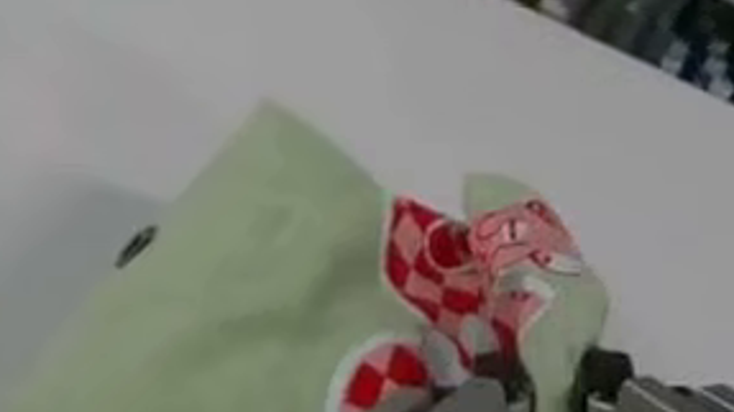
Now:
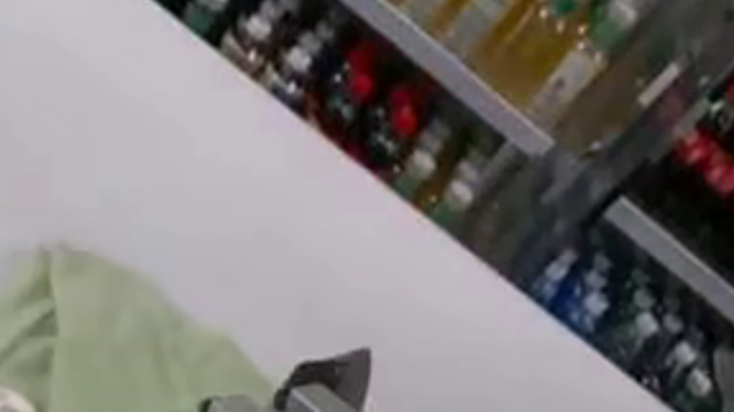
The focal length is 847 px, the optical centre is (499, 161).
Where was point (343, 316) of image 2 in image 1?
[448, 113]
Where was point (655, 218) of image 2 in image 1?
out of view
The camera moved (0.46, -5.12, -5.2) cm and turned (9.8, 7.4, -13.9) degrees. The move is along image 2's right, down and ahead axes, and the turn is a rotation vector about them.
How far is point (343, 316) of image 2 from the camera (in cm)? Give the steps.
Same point in image 1: (448, 113)
Lens distortion: small
Without the rotation = (448, 113) rotated by (-9.8, -7.4, 13.9) degrees = (333, 233)
Shift in y = 233 − 316 = -83 px
Pixels from centre = 233 − 161 = 72 px
Depth = (focal length × move down − pixels from centre × move ahead) ÷ shift = (847 × (-5.12) − 72 × (-5.2)) ÷ (-83) = (-4336.64 − (-374.4)) ÷ (-83) = -3962.24 ÷ (-83) = 47.7 cm
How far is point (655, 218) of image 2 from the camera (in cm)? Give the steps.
Same point in image 1: out of view, so can't triangulate
Depth by eye ≈ 119.7 cm
